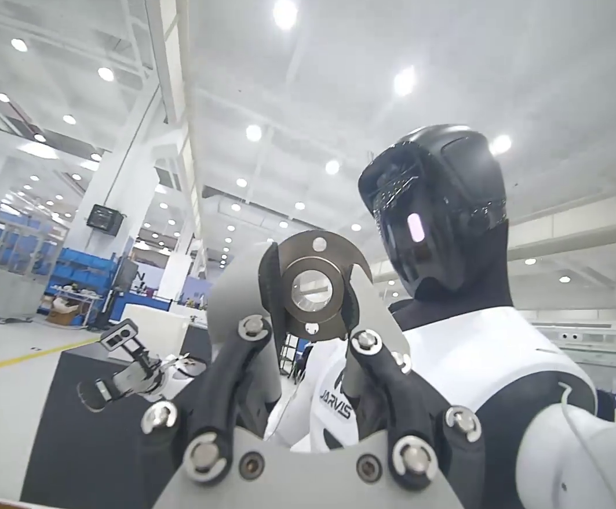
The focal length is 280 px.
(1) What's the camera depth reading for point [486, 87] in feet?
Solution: 11.4 feet from the camera.
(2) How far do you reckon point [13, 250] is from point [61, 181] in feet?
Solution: I get 8.0 feet.
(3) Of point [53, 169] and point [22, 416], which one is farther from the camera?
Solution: Point [53, 169] is further.
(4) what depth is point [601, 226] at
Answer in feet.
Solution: Close to 12.4 feet.
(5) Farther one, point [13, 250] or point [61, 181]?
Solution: Point [61, 181] is further.
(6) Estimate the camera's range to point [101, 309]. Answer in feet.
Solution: Close to 18.3 feet.
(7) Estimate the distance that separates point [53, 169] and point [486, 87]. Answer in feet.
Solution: 27.6 feet or so.
